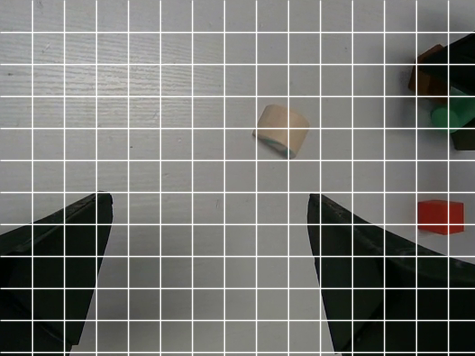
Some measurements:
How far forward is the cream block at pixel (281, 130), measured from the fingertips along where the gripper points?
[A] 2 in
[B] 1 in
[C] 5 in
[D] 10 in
C
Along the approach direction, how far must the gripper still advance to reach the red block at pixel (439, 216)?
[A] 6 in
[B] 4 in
B
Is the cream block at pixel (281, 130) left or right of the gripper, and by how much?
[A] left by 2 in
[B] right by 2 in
B
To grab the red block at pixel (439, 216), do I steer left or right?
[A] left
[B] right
B
